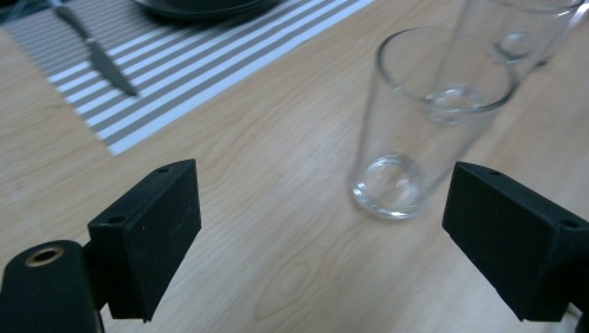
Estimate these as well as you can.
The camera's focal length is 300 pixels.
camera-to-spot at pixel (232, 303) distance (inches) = 7
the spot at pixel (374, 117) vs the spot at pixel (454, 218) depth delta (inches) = 2
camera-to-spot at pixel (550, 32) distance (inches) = 7
